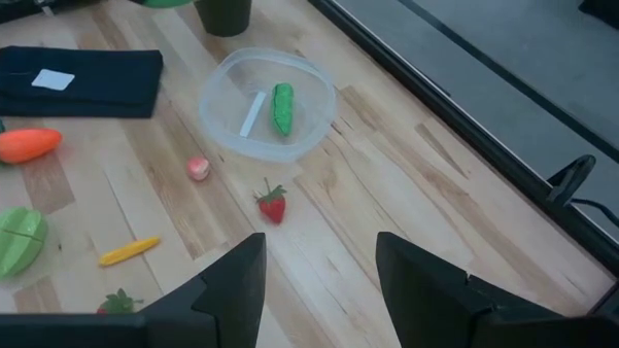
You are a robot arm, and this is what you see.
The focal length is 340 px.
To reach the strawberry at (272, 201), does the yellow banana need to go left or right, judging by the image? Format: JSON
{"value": "right"}
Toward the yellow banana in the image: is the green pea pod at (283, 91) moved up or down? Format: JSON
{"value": "down"}
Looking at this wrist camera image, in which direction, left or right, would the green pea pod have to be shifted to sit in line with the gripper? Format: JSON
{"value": "right"}
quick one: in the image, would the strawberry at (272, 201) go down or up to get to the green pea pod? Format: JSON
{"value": "up"}
